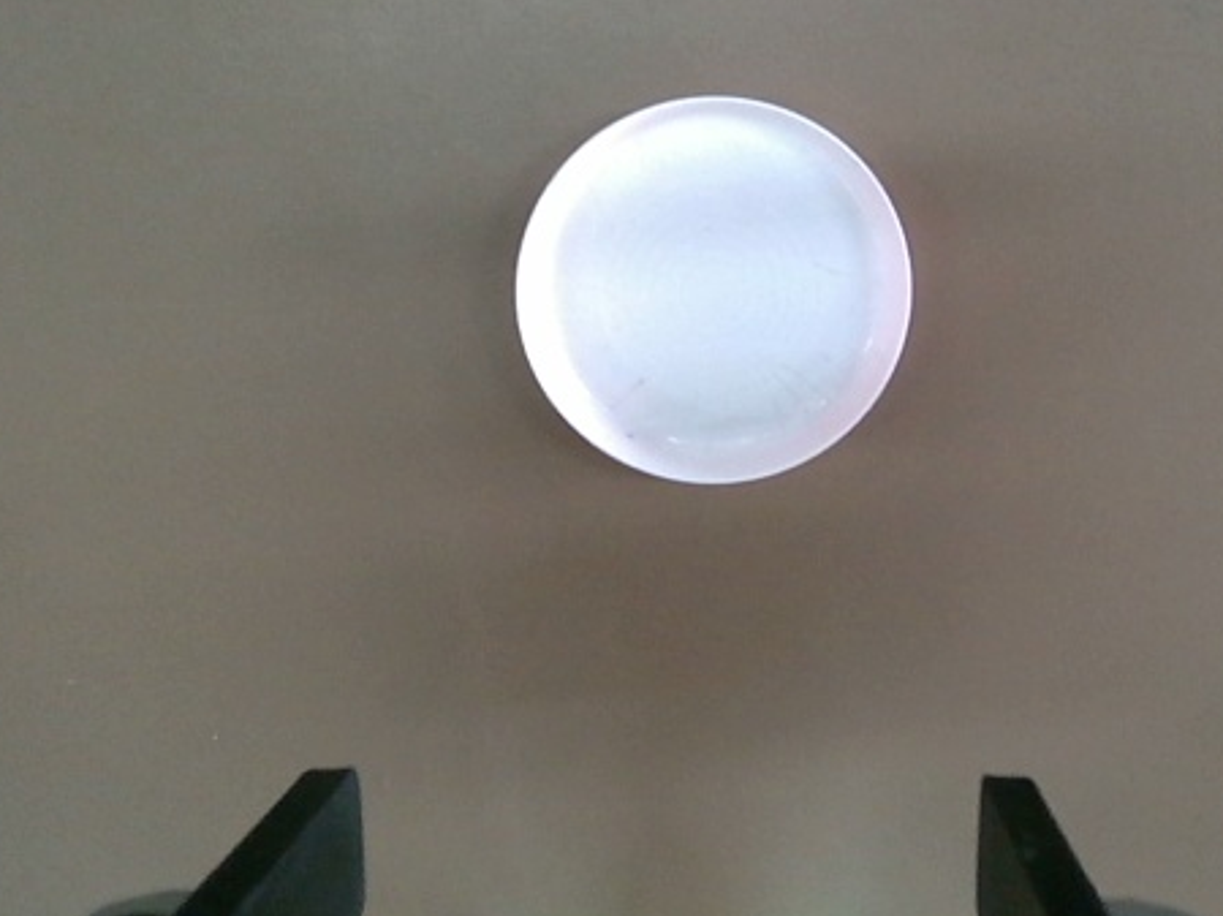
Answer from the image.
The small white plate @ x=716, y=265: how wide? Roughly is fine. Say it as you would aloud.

eighteen centimetres

